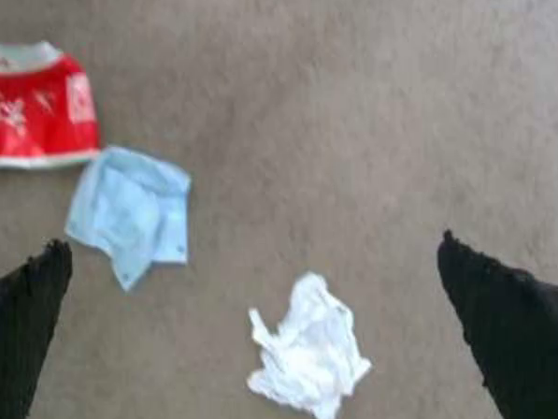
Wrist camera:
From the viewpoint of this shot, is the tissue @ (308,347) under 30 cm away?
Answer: No
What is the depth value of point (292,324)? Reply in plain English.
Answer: Roughly 46 cm from the viewpoint.
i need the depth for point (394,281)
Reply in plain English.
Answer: About 49 cm.
